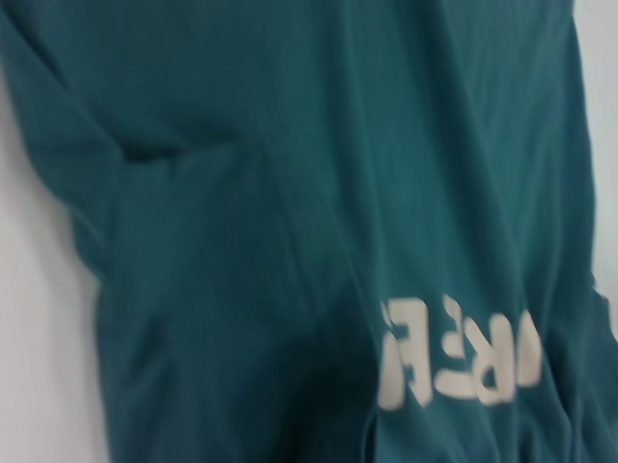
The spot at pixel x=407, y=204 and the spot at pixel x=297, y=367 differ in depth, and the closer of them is the spot at pixel x=297, y=367.
